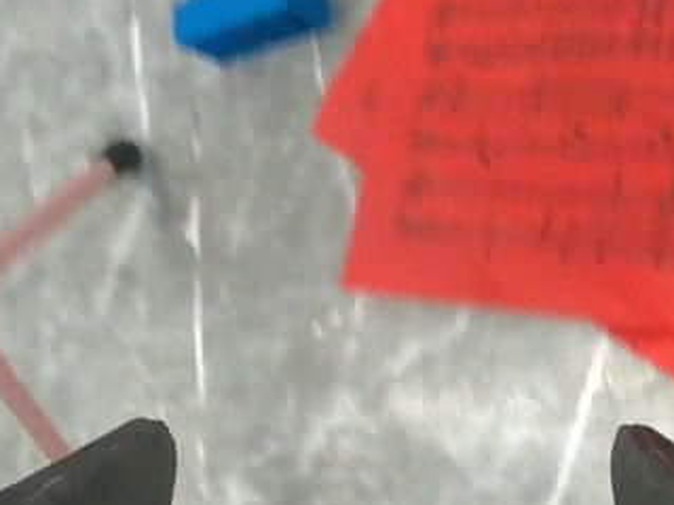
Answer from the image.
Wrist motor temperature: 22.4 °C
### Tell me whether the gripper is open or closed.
Open

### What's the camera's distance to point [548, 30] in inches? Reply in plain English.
Roughly 14.0 inches.

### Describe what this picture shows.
A gripper's two dark fingertips are over a scuffed grey surface with red sheets of printed music, a blue block-like object and pink rods, one with a black tip.

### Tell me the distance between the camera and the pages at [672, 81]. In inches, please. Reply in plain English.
It's 12.7 inches away.

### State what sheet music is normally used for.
Reading music to play or sing

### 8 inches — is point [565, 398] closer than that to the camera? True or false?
false

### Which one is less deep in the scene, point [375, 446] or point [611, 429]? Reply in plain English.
Point [611, 429].

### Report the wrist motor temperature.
22.4 °C

